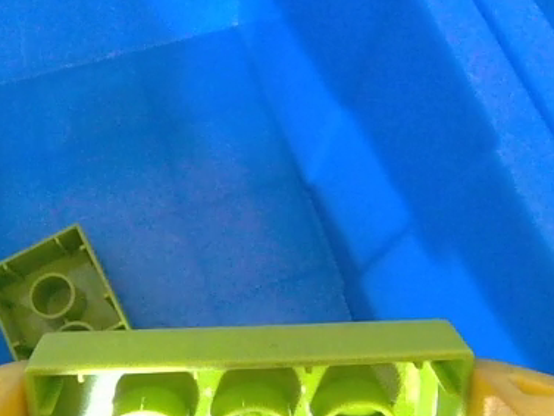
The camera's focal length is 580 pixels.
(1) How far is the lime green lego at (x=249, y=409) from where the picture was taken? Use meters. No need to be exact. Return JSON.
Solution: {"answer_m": 0.08}
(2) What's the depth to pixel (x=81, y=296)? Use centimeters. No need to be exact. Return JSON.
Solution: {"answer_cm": 17}
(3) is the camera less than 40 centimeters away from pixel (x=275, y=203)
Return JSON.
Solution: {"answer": true}
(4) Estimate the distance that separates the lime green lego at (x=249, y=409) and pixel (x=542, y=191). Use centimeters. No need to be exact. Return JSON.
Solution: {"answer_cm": 6}
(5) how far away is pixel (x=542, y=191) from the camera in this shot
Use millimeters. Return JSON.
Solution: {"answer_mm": 101}
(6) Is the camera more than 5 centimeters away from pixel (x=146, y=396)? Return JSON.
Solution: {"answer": true}
